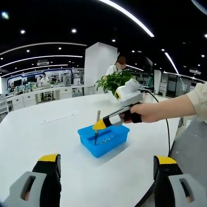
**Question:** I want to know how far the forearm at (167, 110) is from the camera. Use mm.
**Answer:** 203 mm

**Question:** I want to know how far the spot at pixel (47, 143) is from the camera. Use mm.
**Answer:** 293 mm

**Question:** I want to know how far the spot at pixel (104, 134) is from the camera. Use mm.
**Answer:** 380 mm

